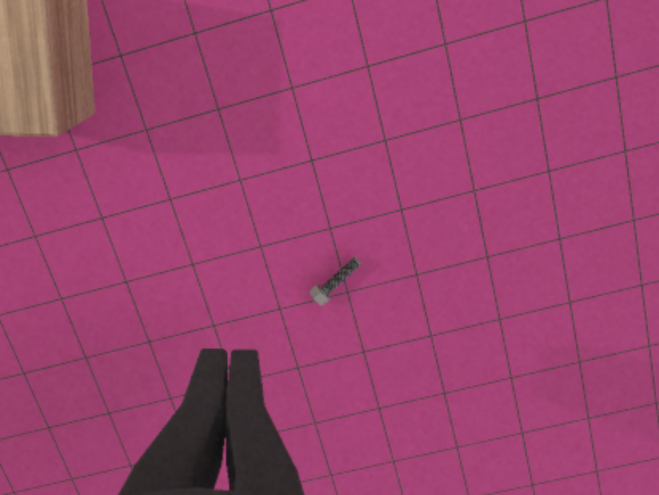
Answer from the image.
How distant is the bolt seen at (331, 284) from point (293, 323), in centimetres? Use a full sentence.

The direct distance between point (293, 323) and the bolt seen at (331, 284) works out to 2.2 centimetres.

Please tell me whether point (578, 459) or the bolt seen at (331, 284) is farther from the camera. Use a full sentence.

Between point (578, 459) and the bolt seen at (331, 284), the one lying at greater depth is point (578, 459).

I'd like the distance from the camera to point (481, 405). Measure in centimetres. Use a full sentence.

Point (481, 405) lies at roughly 25.1 centimetres from the camera.

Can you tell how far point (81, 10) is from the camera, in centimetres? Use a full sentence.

Point (81, 10) is at a depth of 18.1 centimetres.

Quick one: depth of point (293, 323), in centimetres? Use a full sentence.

The estimated depth of point (293, 323) from the camera is 23.2 centimetres.

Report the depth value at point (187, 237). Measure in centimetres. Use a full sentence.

The depth of point (187, 237) is 21.7 centimetres.

